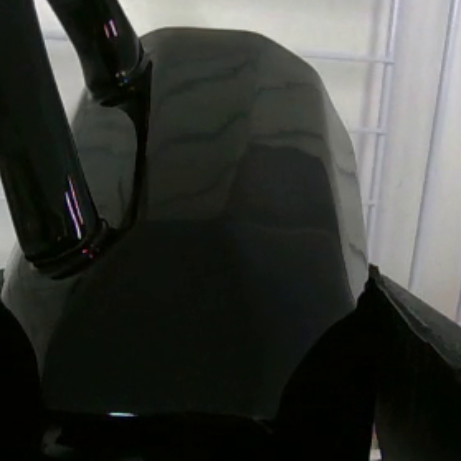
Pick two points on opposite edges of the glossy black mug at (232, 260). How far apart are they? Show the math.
Actual size ≈ 6.8 cm
Edges: (6, 267), (365, 256)
Size in pixels = sqrt((365 - 6)^2 + (267 - 256)^2) = 359 px
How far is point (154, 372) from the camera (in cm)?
10.0
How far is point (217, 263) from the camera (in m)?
0.110
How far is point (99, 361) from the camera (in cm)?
10.1
